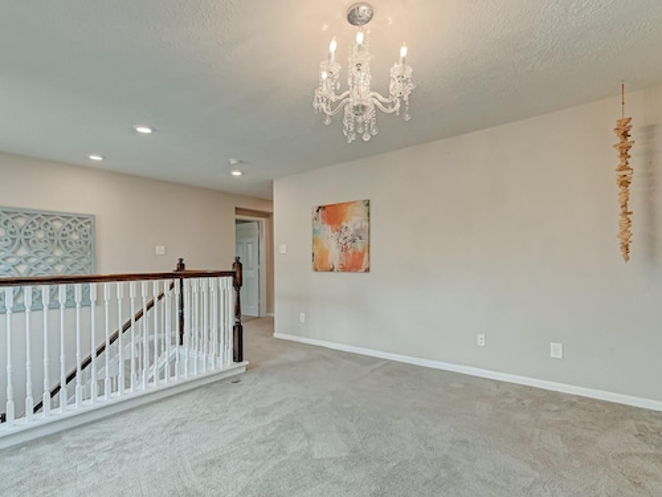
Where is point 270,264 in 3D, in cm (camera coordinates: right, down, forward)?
(-123, 33, 695)

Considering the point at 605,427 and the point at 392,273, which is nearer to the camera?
the point at 605,427

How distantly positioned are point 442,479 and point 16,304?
14.7ft

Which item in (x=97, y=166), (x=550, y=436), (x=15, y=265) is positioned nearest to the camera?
(x=550, y=436)

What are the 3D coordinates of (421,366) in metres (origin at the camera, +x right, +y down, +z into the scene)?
(0.93, 1.23, 3.70)

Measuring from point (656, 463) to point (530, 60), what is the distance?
237 cm

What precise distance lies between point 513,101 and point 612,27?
86 cm

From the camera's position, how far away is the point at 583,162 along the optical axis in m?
2.99

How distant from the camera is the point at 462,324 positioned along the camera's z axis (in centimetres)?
352

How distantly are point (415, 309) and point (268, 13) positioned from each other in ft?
9.83

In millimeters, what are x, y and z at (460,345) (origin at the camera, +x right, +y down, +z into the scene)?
(1250, 956, 3527)

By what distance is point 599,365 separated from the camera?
9.48 ft

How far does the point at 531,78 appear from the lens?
2509 millimetres

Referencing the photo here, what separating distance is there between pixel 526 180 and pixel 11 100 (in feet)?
13.7

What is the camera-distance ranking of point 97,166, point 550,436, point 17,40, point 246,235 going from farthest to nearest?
point 246,235 → point 97,166 → point 550,436 → point 17,40

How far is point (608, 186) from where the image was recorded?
289cm

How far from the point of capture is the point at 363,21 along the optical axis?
1835mm

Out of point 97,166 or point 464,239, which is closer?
point 464,239

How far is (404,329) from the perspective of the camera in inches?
153

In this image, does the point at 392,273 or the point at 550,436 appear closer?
the point at 550,436

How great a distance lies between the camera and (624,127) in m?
2.64

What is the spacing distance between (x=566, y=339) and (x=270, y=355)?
2855 mm

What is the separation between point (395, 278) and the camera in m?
3.97
